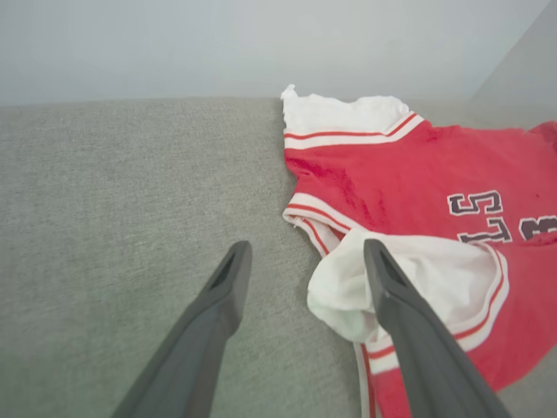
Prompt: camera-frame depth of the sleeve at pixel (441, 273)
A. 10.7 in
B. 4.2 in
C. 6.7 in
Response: C

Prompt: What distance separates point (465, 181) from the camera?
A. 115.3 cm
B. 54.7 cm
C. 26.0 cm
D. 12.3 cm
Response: C

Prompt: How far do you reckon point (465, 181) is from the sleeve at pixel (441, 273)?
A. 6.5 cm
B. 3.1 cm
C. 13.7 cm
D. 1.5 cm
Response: C

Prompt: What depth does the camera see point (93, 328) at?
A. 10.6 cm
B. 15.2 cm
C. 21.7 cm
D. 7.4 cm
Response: B

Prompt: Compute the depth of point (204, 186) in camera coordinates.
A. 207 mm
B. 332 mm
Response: A

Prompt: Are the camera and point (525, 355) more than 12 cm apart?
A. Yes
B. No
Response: A

